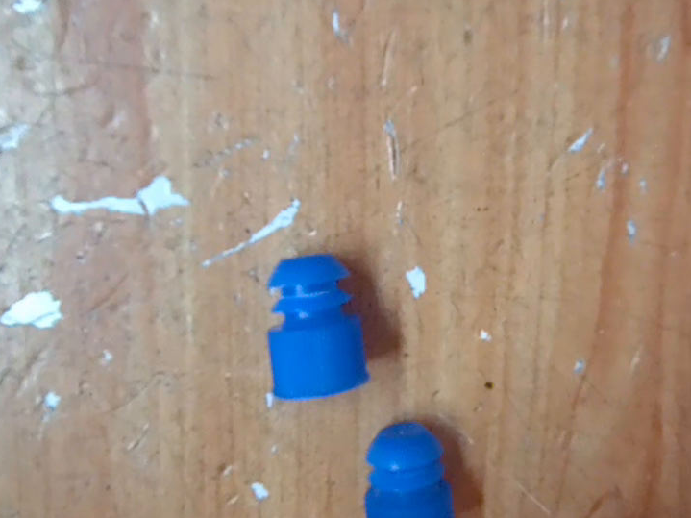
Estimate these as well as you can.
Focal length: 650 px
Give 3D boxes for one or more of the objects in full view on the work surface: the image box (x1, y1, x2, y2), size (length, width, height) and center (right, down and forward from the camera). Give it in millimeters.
1. blue plastic plug: [268, 255, 369, 400], [20, 15, 16], [-5, 10, 112] mm

